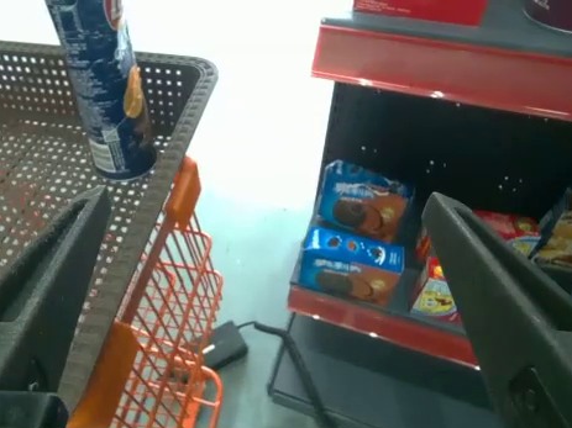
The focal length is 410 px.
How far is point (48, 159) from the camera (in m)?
0.423
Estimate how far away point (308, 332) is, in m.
1.116
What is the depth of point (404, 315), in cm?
60.3
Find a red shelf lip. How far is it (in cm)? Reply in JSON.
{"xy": [540, 85], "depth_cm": 29.7}
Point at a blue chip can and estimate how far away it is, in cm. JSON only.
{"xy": [90, 25], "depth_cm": 27.8}
